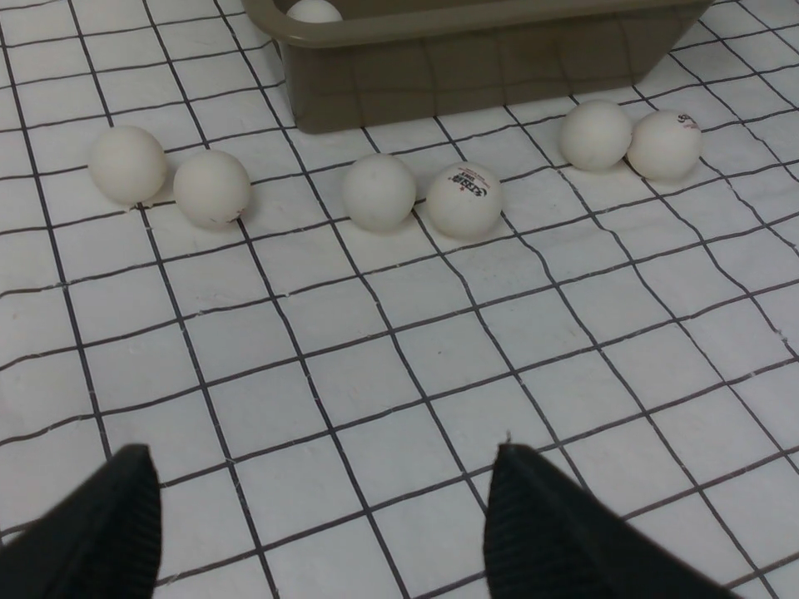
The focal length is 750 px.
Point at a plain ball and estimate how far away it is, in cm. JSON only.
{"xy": [126, 160], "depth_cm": 39.3}
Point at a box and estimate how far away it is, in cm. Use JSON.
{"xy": [419, 59], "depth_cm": 41.7}
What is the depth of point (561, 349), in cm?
38.1
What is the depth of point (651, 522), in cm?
33.2
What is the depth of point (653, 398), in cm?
37.0
